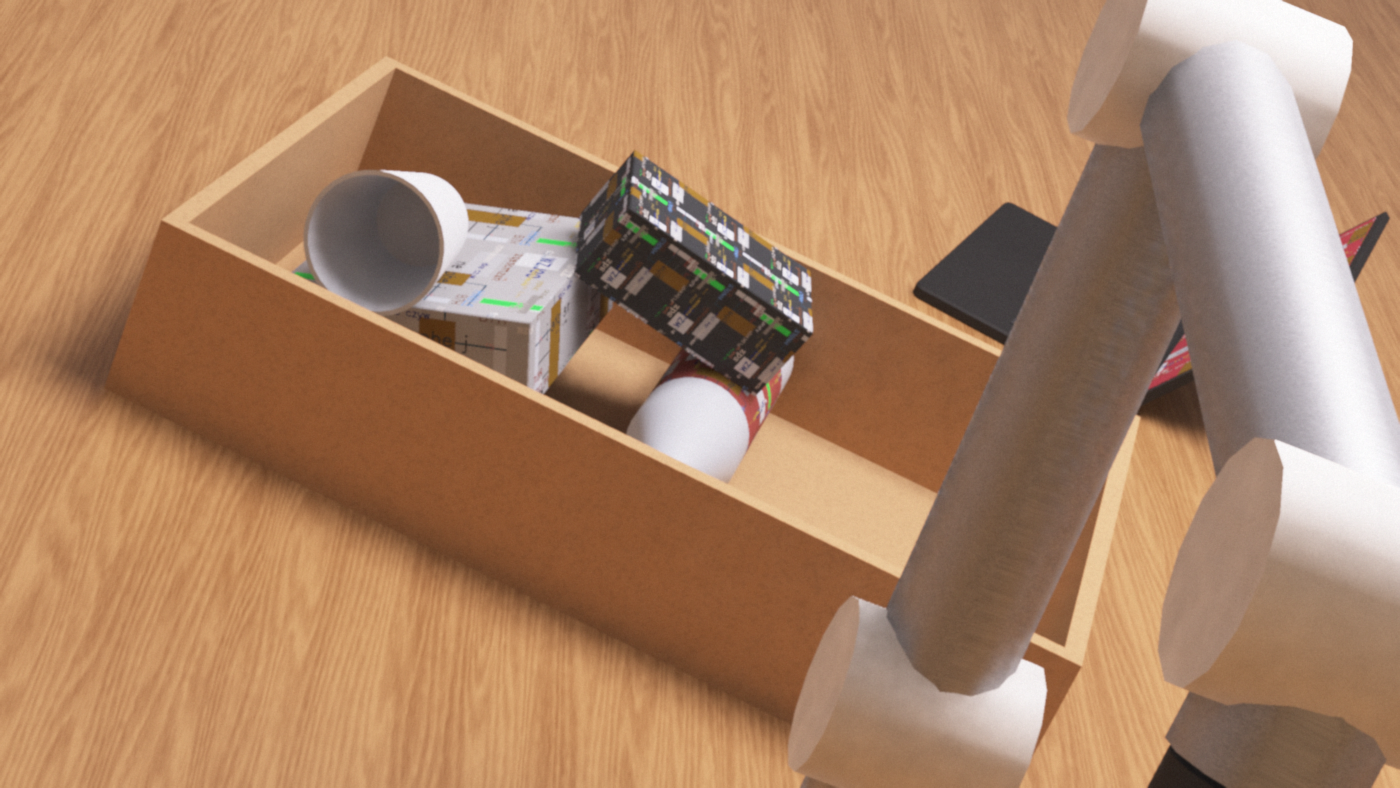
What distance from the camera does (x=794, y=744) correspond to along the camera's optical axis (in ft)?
4.625

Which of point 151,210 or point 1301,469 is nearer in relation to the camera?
point 1301,469

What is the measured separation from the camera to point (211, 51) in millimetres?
2195

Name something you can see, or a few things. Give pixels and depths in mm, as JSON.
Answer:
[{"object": "box", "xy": [694, 274], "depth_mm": 1805}]

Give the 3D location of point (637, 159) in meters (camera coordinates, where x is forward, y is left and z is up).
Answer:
(1.844, 0.042, 0.156)

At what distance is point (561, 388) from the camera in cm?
191.6

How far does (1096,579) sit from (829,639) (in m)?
0.336

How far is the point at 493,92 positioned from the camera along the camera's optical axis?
2355 mm

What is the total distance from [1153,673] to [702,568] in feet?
1.373

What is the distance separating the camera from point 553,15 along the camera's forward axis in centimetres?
258.3

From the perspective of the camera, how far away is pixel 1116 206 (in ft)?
4.270

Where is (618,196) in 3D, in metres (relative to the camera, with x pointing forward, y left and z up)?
(1.820, 0.054, 0.130)

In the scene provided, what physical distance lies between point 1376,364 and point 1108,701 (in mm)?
799

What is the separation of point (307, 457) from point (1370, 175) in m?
1.861

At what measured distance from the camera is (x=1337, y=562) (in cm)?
92.7

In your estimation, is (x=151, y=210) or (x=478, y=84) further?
(x=478, y=84)

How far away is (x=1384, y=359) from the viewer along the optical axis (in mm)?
2658
